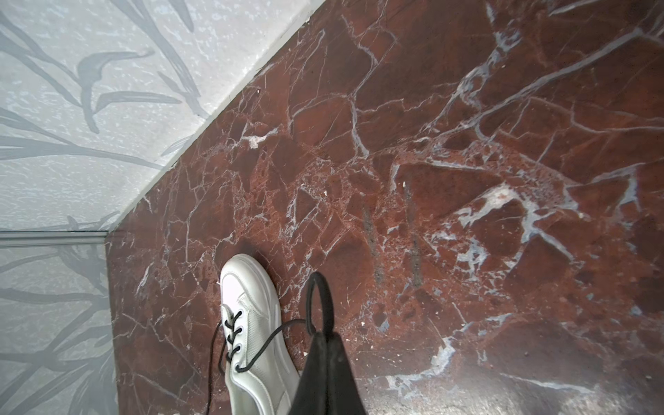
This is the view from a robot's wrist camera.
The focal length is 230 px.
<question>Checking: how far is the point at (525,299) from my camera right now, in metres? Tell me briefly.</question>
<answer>The point at (525,299) sits 0.204 metres from the camera.</answer>
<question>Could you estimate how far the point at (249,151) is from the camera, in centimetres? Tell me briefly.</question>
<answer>The depth of the point at (249,151) is 40.0 centimetres.</answer>
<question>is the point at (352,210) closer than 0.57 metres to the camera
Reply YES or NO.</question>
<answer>YES</answer>
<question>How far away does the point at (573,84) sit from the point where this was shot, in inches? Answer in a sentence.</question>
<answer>From the viewpoint of this photo, the point at (573,84) is 7.7 inches away.</answer>
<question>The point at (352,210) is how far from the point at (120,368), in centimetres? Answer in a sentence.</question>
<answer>The segment joining the point at (120,368) and the point at (352,210) has a length of 76.3 centimetres.</answer>
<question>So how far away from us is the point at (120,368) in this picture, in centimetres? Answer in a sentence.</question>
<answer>Relative to the camera, the point at (120,368) sits at a depth of 61.6 centimetres.</answer>
